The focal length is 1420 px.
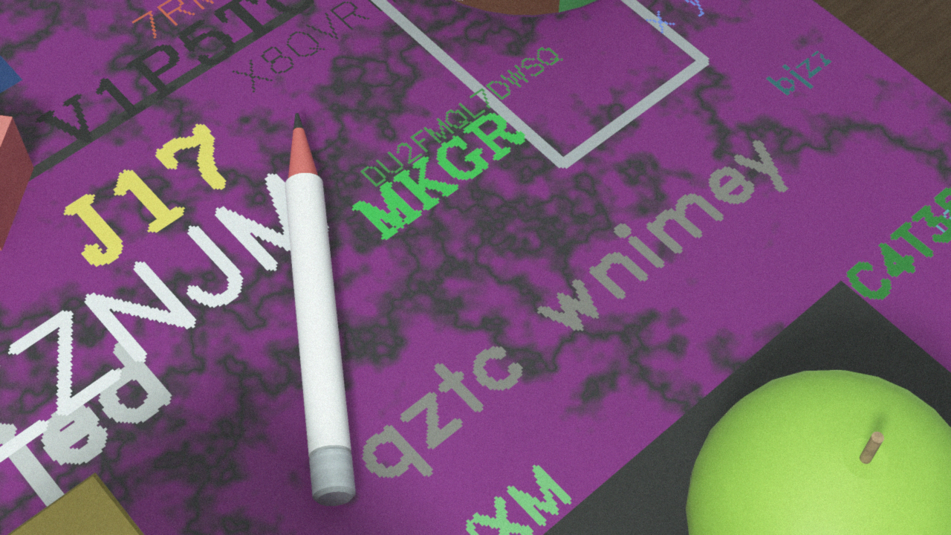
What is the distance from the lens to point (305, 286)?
1.220 feet

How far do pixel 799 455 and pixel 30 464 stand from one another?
0.188 m

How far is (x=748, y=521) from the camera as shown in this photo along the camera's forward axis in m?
0.297

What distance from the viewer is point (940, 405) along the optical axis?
1.204 feet

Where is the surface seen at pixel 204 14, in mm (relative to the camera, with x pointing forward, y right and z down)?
(435, -83, -77)

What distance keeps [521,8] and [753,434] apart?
0.173 m

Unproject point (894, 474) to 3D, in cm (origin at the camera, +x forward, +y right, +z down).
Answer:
(29.2, 8.6, 4.2)

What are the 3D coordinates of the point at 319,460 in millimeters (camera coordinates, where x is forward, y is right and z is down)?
(346, -38, 47)

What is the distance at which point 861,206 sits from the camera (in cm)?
40.0

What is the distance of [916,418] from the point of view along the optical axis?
0.303 meters

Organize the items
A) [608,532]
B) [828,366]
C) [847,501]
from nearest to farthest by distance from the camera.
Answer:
[847,501] < [608,532] < [828,366]

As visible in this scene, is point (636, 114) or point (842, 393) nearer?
point (842, 393)

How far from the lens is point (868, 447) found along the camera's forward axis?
28.8 centimetres

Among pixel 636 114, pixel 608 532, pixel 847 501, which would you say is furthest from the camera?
pixel 636 114

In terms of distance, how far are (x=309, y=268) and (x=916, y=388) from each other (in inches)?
6.35

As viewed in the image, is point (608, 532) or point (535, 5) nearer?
point (608, 532)

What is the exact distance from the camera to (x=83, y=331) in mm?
375

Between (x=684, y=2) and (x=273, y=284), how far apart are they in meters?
0.158

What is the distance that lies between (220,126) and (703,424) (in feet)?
0.533

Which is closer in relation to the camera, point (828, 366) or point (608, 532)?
point (608, 532)

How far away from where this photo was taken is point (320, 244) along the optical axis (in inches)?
14.94

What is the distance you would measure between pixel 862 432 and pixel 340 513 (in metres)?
0.128

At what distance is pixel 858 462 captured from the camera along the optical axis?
0.293 m
